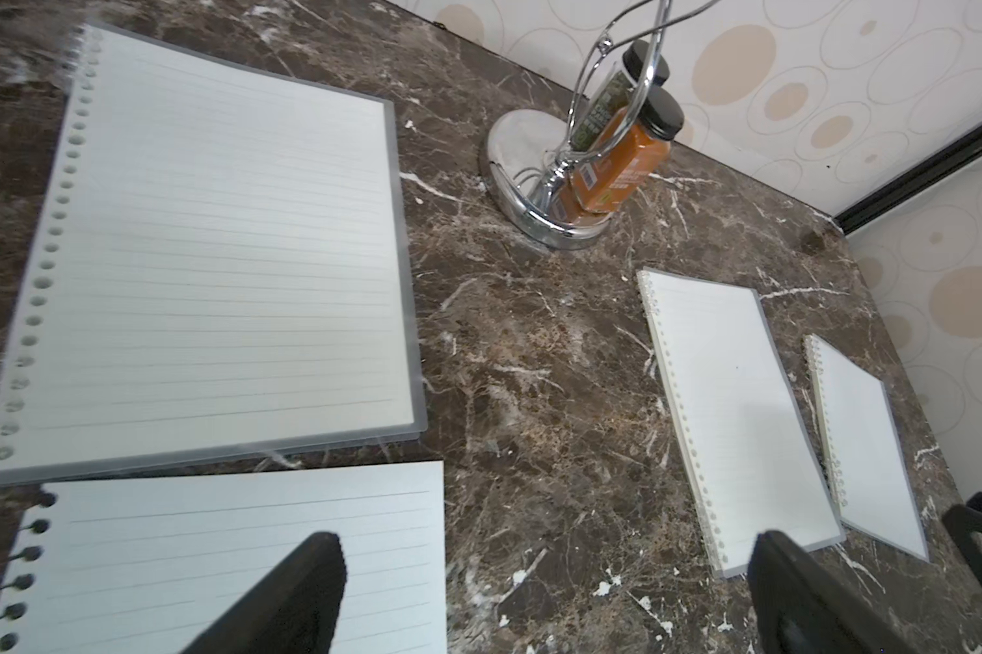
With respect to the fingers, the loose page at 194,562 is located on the left.
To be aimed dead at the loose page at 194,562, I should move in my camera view down.
